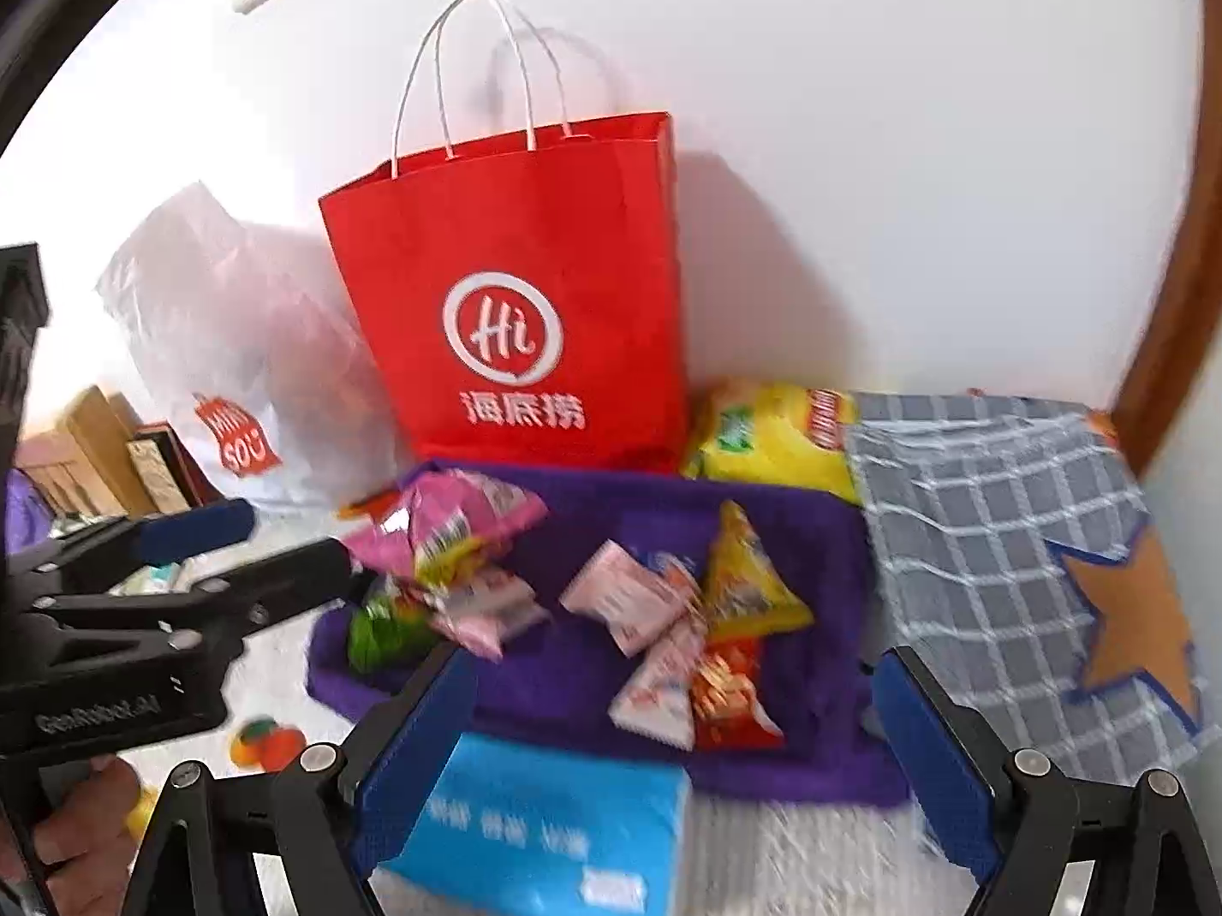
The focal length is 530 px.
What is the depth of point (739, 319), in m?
0.416
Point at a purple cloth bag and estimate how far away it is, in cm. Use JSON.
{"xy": [552, 689], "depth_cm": 30.4}
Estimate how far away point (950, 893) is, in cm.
20.1
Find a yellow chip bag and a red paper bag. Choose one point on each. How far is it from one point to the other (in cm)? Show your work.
Yellow chip bag: pixel (748, 600), depth ≈ 31.4 cm
Red paper bag: pixel (509, 271), depth ≈ 28.1 cm
Difference in the image plane ≈ 24.2 cm
Depth difference = 31.4 − 28.1 = 3.3 cm
Total distance = √(difference in the image plane² + depth difference²) = √(24.2² + 3.3²) = 24.4 cm
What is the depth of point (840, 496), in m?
0.382
